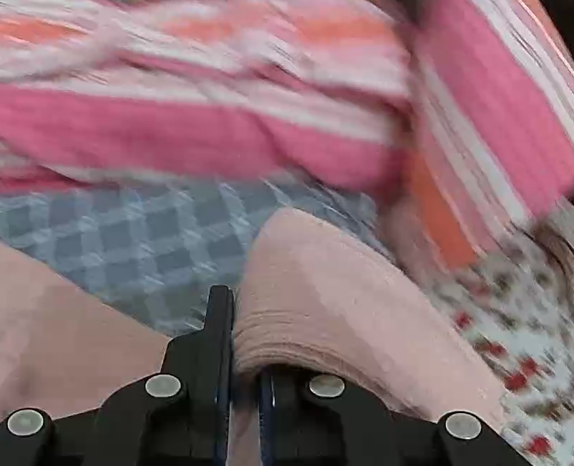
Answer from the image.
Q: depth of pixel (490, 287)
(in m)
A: Around 0.387 m.
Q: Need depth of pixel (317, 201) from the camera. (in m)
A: That's 0.402 m.
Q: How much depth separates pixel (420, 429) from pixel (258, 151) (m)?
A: It's 0.342 m farther away.
